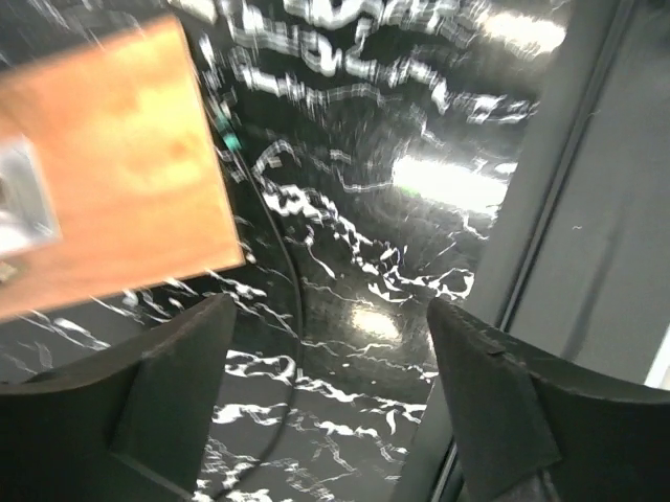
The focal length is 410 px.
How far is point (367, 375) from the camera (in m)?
0.38
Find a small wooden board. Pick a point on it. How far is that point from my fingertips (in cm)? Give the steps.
Where the fingertips would meet: pixel (331, 307), depth ~ 14.9 cm
Small wooden board: pixel (110, 114), depth ~ 37.1 cm
Ahead = object depth - fingertip depth = 37.1 - 14.9 = 22.2 cm
Right of the fingertips ~ -20.6 cm
Down from the fingertips ~ -14.8 cm
Total distance = sqrt(ahead**2 + right**2 + down**2) = sqrt(22.2**2 + (-20.6)**2 + (-14.8)**2) = 33.7 cm
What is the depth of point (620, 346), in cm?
34.1
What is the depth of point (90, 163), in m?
0.38
